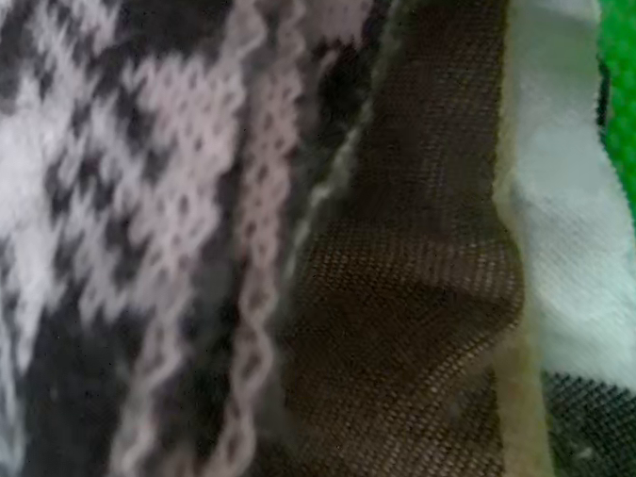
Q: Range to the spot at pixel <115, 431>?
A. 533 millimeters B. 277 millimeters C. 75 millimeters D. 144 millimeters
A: C
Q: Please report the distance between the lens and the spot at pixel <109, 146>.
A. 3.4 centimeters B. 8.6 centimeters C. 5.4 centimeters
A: B
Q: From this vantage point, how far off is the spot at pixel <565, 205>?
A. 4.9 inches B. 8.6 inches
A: B
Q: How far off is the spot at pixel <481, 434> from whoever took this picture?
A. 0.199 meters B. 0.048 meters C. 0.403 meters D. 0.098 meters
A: A
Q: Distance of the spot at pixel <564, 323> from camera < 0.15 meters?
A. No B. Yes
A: A
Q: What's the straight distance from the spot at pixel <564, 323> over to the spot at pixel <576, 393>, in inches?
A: 0.7 inches
